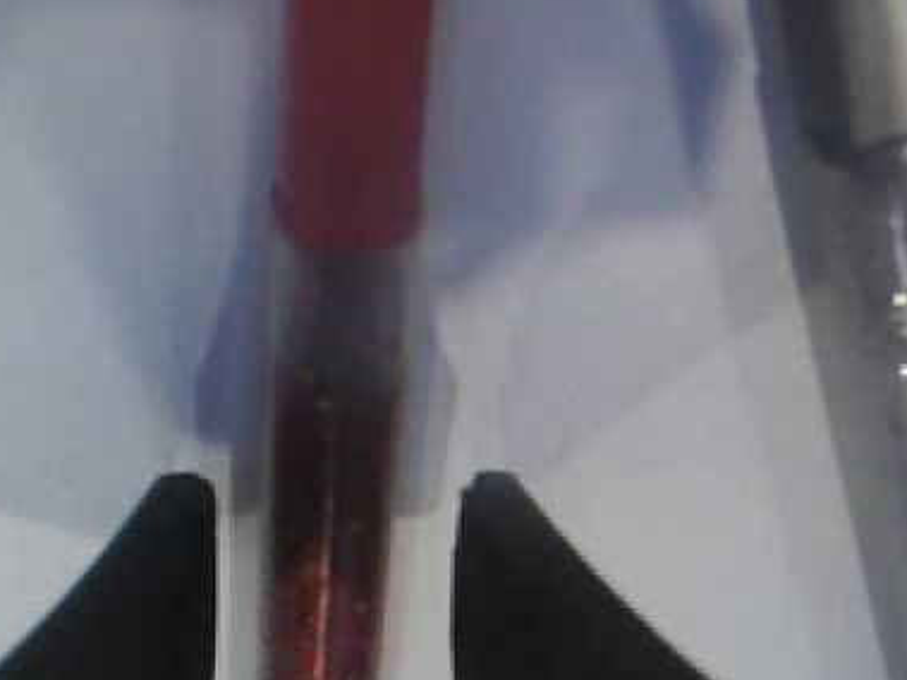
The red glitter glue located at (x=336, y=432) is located 16 millimeters from the end effector's fingertips.
